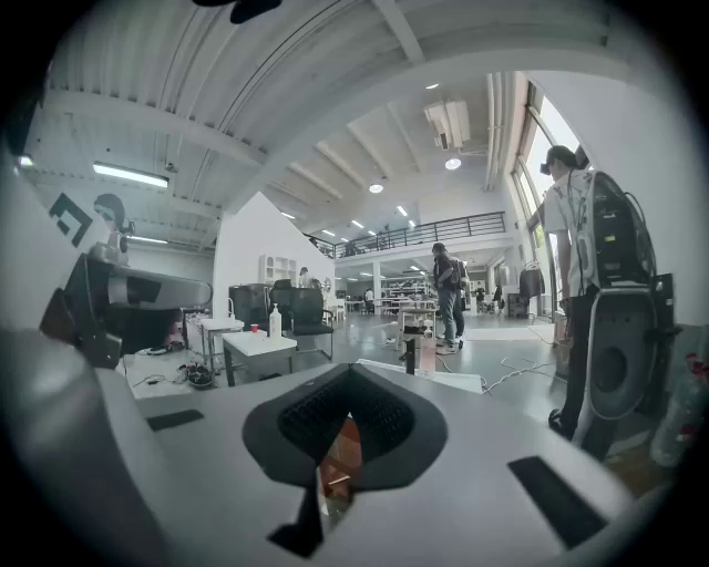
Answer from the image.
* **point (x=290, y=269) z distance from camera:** 4580 mm
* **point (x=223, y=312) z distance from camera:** 2544 mm
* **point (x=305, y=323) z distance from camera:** 2243 mm
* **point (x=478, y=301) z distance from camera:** 5003 mm
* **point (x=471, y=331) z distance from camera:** 2992 mm
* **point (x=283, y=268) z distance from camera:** 4332 mm
